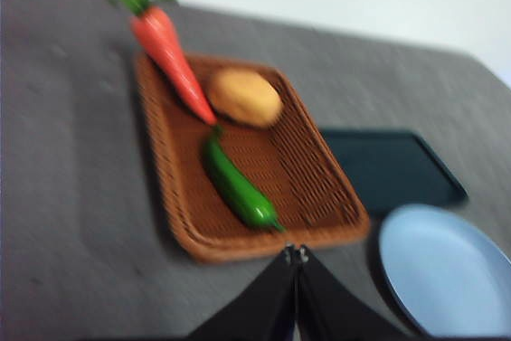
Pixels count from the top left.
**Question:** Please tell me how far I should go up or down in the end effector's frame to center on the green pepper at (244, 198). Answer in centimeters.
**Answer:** 9.0 centimeters down

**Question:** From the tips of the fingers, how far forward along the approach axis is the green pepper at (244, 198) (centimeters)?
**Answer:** 25.4 centimeters

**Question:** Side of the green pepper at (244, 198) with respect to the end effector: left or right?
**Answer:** left

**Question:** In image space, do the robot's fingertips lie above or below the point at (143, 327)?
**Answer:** above

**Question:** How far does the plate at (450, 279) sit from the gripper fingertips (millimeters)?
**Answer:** 415 millimeters

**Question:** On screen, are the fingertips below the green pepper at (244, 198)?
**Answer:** yes

